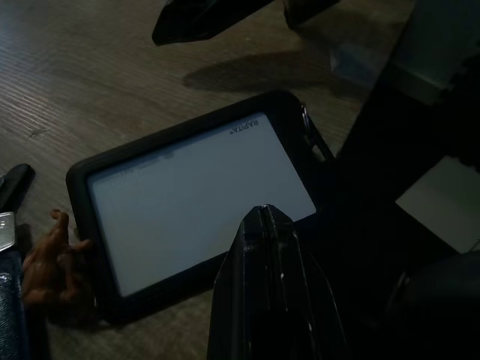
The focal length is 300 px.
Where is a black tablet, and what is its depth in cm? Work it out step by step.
Position in the image: (160, 202)
Opposite edges: (95, 244), (317, 161)
Apparent size = √((317 − 95)² + (244 − 161)²) = 237 px
Real size ≈ 10.1 cm
Distance = focal length × real size / apparent size = 300 × 10.1 / 237 = 12.8 cm
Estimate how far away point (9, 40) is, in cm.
22.5
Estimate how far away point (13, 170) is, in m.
0.15
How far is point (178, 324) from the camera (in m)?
0.11
